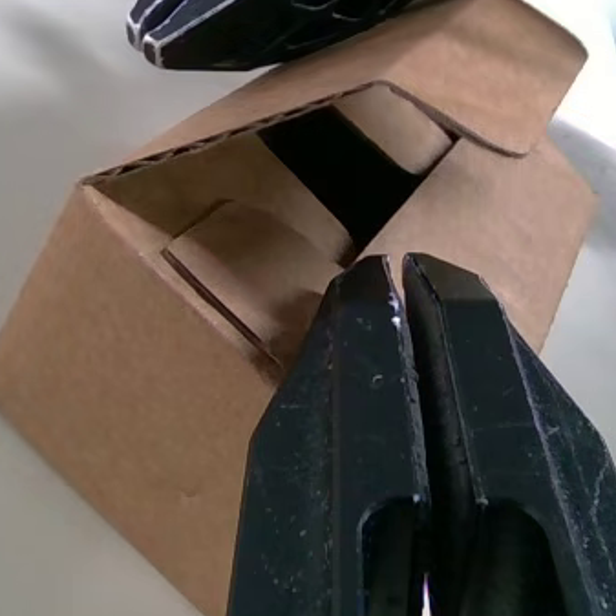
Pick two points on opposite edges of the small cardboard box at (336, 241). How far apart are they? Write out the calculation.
Actual size ≈ 12.4 cm
Edges: (65, 478), (571, 37)
Size in pixels = √((571 - 65)² + (478 - 37)²) = 671 px
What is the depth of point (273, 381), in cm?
9.6
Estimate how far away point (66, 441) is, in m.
0.119
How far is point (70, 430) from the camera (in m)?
0.118
